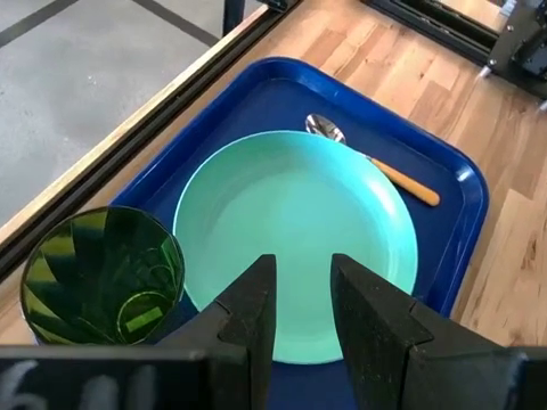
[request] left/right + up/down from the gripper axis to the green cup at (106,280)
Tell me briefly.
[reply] Shift 14.2 centimeters left and 9.7 centimeters down.
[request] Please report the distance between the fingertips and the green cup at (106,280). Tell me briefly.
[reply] That's about 23.2 centimeters.
